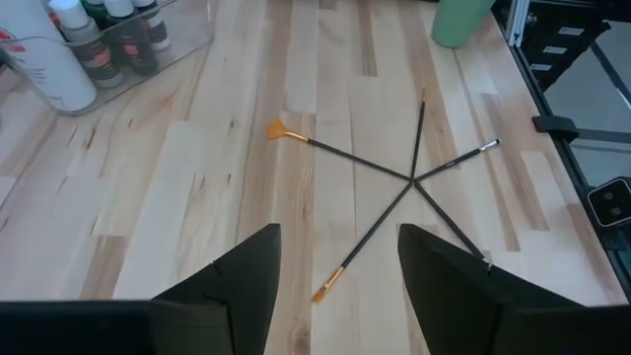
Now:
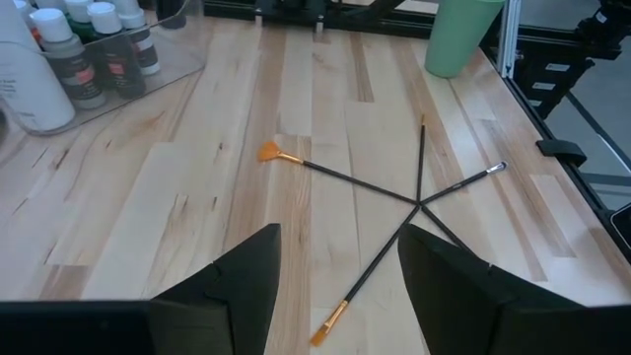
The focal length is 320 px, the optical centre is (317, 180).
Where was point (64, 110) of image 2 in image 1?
[88, 92]
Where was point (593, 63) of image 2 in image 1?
[609, 26]
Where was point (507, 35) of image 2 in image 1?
[518, 2]
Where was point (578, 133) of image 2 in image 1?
[596, 88]
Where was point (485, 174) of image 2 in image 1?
[478, 151]
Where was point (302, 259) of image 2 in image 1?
[306, 231]
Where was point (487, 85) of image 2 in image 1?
[493, 54]
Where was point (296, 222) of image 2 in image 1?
[301, 197]
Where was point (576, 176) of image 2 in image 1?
[565, 152]
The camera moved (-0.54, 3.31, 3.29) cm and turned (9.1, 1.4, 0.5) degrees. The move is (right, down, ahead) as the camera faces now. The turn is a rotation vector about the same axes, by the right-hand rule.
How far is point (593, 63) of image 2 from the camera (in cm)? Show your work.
Same point in image 1: (609, 26)
Lens distortion: small
Corrected for the turn = (609, 26) rotated by (-9.1, -1.4, -0.5) degrees = (577, 85)
Parallax in y = 85 − 63 = 22 px
Pixels from centre = 85 − 180 = -95 px
Depth = (focal length × move down − pixels from centre × move ahead) / parallax = (320 × 3.31 − (-95) × 3.29) / 22 = (1059.2 − (-312.55)) / 22 = 1371.75 / 22 = 62.4 cm
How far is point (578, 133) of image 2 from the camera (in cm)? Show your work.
Same point in image 1: (596, 88)
Lens distortion: small
Corrected for the turn = (596, 88) rotated by (-9.1, -1.4, -0.5) degrees = (573, 140)
Parallax in y = 140 − 133 = 7 px, too small to triangulate
Depth by eye ≈ 196.2 cm
